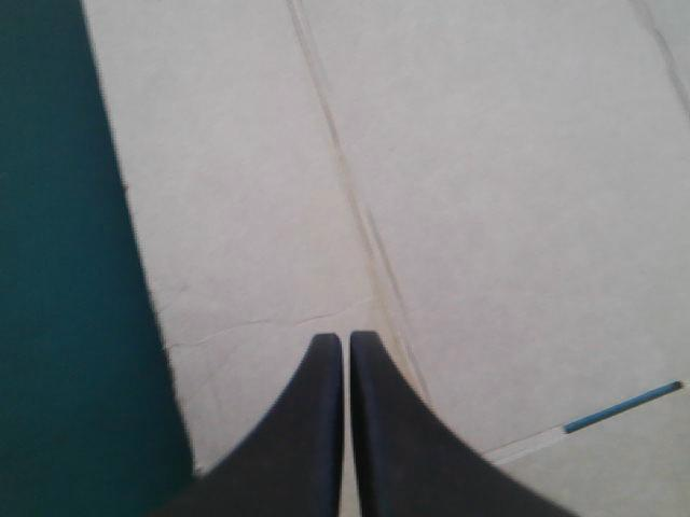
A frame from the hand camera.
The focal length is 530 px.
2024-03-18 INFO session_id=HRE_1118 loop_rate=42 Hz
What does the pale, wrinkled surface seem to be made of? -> Paper or thin cloth
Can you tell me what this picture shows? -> Two dark gripper fingers hover over a pale, creased surface with a thin blue and white stick at the lower right and a dark teal area along the left.
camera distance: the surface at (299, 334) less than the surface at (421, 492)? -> no
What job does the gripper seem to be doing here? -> It may be about to pick up a thin stick lying on the surface, though it isn't clear from this one photo.
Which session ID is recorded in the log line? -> The session ID is HRE_1118.
